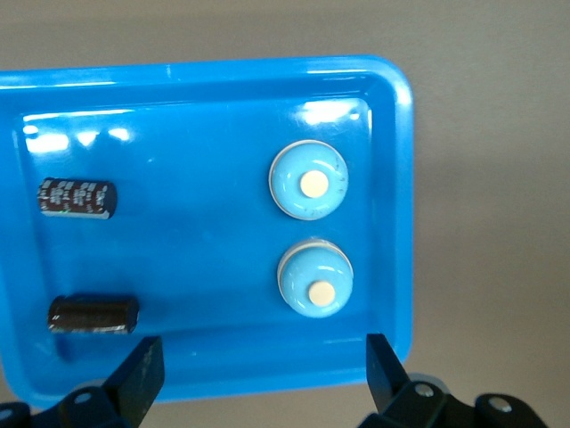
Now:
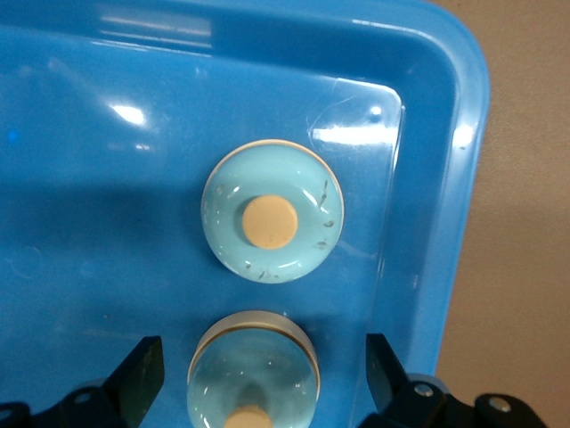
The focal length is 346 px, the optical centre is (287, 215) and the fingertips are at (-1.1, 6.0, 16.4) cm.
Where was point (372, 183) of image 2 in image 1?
[360, 153]
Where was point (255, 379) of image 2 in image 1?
[318, 272]
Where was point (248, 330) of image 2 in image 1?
[307, 249]
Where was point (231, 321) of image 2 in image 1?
[296, 247]
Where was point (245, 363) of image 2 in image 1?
[311, 264]
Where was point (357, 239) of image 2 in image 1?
[357, 185]
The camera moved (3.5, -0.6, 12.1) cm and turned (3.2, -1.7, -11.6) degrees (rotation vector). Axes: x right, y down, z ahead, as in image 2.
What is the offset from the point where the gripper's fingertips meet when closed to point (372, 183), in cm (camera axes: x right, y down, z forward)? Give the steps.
Match in image 1: (360, 153)
Lens distortion: small
With the camera's turn undone = (360, 153) rotated by (-3.2, 1.7, 11.6) degrees = (379, 189)
Parallax in x = 379 − 372 = 7 px, too small to triangulate
Depth by eye ≈ 16.6 cm
Right of the camera = (x − centre x) × depth / focal length = (372 − 287) × 16.6 / 346 = 4.1 cm
Down from the camera = (y − centre y) × depth / focal length = (183 − 215) × 16.6 / 346 = -1.5 cm
Offset = (right, down, depth) − fingertips = (4.1, -1.5, 16.6) − (-1.1, 6.0, 16.4) = (5.2, -7.5, 0.2) cm
Between the fingers? no
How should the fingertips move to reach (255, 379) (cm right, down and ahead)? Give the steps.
Match in image 1: (318, 272)
Lens distortion: small
With the camera's turn undone = (318, 272) rotated by (-3.2, 1.7, 11.6) degrees = (314, 298)
Parallax in y = 298 − 379 = -81 px
Pixels from centre = 298 − 215 = 83 px
Depth = (focal length × move down − pixels from centre × move ahead) / parallax = (346 × (-0.6) − 83 × 12.1) / (-81) = (-207.6 − 1004.3) / (-81) = -1211.9 / (-81) = 15.0 cm
Right of the camera = (x − centre x) × depth / focal length = (255 − 287) × 15.0 / 346 = -1.4 cm
Down from the camera = (y − centre y) × depth / focal length = (379 − 215) × 15.0 / 346 = 7.1 cm
Offset = (right, down, depth) − fingertips = (-1.4, 7.1, 15.0) − (-1.1, 6.0, 16.4) = (-0.3, 1.1, -1.4) cm
Between the fingers? yes
